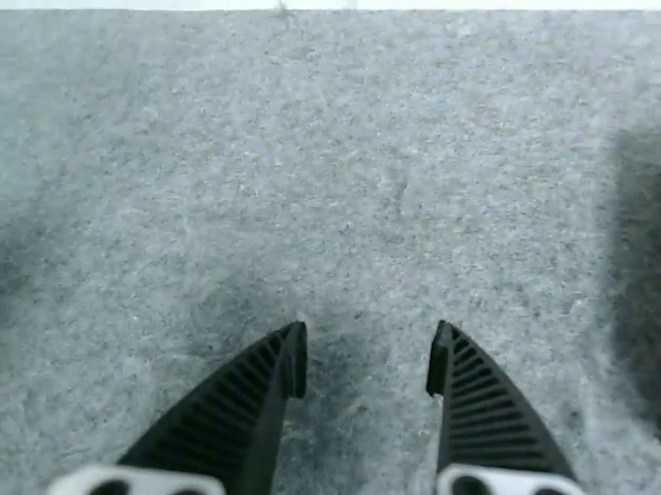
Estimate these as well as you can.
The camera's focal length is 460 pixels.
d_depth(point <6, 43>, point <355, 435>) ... 0.264 m
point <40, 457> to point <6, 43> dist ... 0.430 m
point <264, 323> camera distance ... 0.220 m
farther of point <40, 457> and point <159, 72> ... Point <159, 72>
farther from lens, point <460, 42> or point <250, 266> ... Point <460, 42>
